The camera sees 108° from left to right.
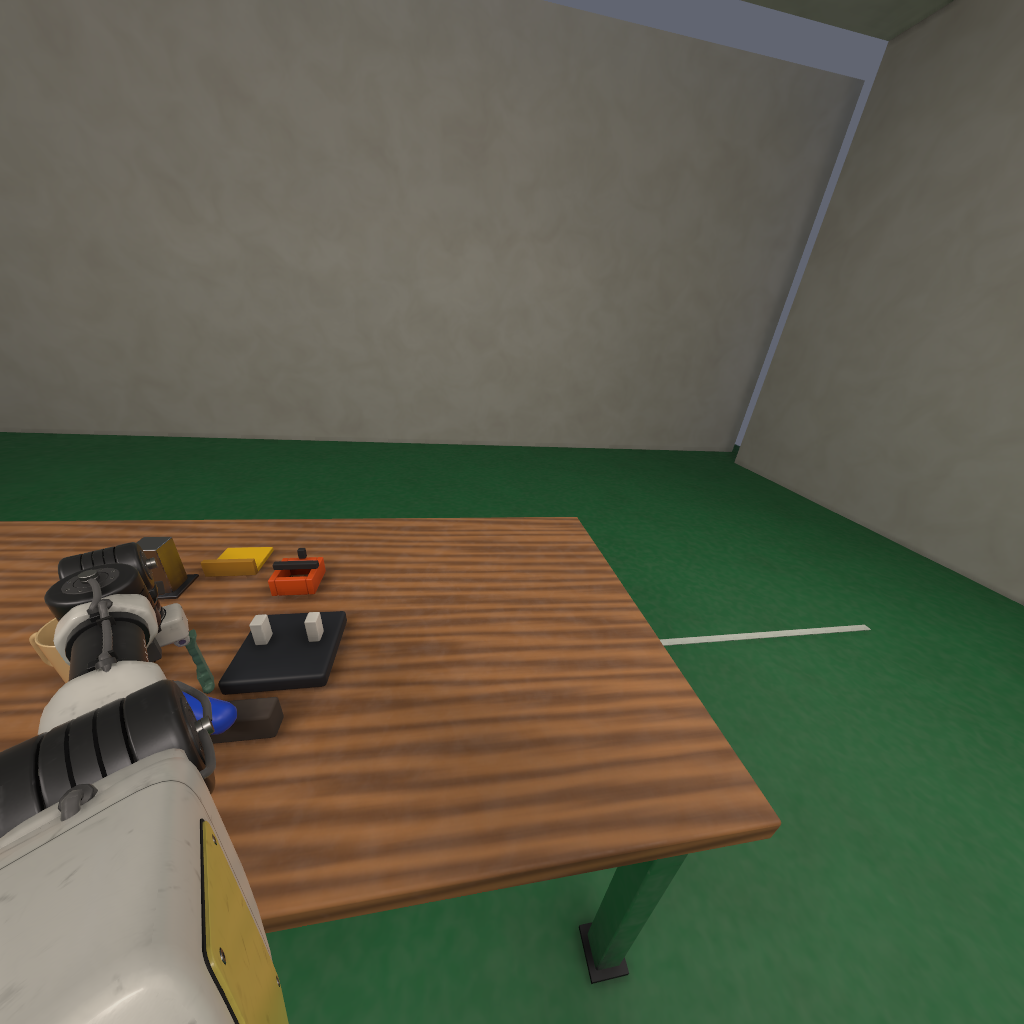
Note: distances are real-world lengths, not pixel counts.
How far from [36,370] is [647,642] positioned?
627.8cm

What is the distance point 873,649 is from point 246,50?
6352 mm

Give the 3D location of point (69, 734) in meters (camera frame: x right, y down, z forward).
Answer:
(-0.302, 0.152, 0.252)

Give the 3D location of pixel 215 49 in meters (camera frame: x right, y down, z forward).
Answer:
(-2.450, -3.821, 3.052)

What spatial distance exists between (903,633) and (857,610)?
0.225m

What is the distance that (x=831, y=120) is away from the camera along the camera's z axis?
3940mm

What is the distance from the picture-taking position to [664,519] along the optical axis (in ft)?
10.991

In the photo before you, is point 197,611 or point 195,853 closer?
point 195,853

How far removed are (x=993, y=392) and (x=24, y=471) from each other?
307.60 inches

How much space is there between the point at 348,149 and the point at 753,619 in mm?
5160

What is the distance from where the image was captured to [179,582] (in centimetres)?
90.8

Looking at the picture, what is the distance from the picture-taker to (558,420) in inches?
195.60

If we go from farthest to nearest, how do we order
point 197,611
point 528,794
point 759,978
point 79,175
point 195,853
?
point 79,175, point 759,978, point 197,611, point 528,794, point 195,853

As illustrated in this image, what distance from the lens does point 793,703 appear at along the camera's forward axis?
5.627ft

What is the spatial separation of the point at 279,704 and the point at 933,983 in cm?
180.1

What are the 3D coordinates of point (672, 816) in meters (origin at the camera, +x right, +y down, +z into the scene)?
(0.243, 0.461, 0.559)

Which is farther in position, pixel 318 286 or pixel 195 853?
pixel 318 286

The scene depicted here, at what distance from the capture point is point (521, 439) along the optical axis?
5.007m

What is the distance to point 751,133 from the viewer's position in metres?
3.881

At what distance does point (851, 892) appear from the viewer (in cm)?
112.9

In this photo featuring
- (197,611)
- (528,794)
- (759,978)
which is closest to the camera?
(528,794)

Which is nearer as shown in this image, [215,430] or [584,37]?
[584,37]

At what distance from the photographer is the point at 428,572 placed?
104.8 cm
